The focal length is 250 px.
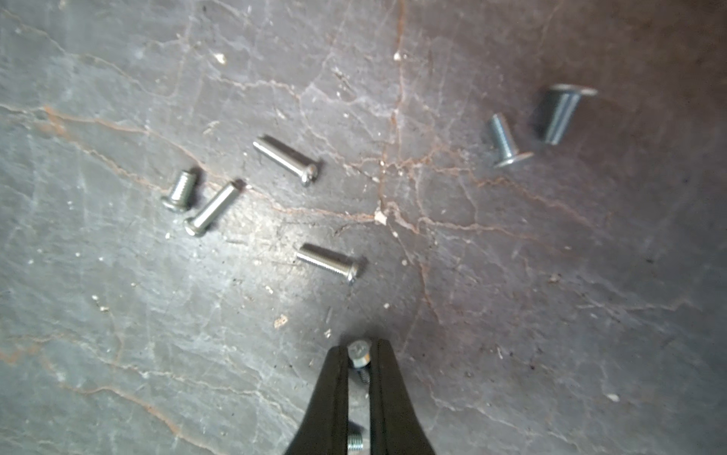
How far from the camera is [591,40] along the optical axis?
0.076 m

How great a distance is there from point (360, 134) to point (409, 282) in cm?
5.2

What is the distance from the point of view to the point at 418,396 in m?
0.103

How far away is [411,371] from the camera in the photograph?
10.1cm

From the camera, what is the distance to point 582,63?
0.078 metres

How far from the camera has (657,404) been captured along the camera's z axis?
0.097m

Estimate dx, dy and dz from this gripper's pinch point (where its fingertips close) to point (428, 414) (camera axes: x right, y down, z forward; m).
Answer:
(0.028, 0.023, 0.009)

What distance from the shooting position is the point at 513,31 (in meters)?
0.077

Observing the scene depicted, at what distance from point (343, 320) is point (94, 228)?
10.1 centimetres

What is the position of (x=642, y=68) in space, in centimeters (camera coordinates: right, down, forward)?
(8.7, -4.3, 7.7)

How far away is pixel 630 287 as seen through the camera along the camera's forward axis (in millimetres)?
90

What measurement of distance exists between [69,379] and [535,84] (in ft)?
0.699

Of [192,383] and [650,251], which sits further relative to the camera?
[192,383]

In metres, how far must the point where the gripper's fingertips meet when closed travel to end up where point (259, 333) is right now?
0.041

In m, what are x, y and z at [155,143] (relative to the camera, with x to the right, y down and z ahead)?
(-0.072, -0.025, 0.090)

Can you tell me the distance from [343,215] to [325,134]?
2.6cm

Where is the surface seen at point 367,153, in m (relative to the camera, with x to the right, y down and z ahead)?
(0.003, -0.021, 0.087)

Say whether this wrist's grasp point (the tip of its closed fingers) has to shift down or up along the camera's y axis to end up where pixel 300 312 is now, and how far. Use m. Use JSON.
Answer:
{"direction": "up", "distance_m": 0.017}

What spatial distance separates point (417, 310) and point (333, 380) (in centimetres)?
3.8

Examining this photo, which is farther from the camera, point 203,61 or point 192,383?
point 192,383

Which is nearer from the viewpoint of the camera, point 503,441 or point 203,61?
point 203,61

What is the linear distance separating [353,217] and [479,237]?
45mm

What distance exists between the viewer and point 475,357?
0.098 metres

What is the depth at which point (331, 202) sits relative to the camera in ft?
0.297

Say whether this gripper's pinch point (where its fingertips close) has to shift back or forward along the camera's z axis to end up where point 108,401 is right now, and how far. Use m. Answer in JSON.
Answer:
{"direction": "forward", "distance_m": 0.018}
